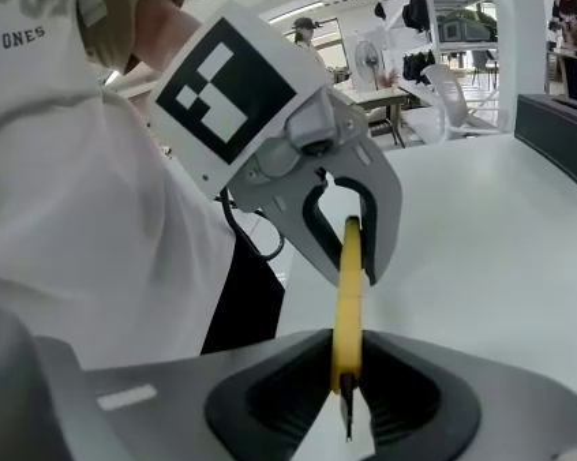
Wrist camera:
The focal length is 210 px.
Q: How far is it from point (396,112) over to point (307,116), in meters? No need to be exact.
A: Approximately 2.26 m.
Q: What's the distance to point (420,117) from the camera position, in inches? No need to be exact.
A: Point (420,117) sits about 82 in away.
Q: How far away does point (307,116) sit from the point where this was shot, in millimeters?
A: 96 mm from the camera.
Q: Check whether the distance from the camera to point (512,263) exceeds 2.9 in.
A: Yep
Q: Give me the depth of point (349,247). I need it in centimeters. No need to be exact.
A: The depth is 14 cm.
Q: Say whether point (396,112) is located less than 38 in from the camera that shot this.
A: Nope
